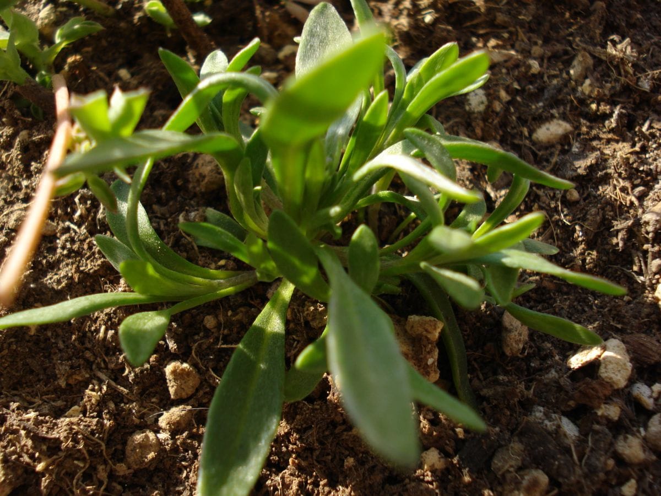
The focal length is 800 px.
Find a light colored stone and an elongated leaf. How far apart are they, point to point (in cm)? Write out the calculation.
Light colored stone: at (615, 364), depth ≈ 16.6 cm
Elongated leaf: at (369, 367), depth ≈ 12.0 cm
Offset across the image ≈ 5.4 cm
Depth offset = 16.6 - 12.0 = 4.6 cm
Straight-line distance = √(offset across the image² + depth offset²) = √(5.4² + 4.6²) = 7.1 cm
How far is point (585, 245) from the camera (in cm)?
18.6
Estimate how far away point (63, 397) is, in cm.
16.6
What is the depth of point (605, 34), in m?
0.21
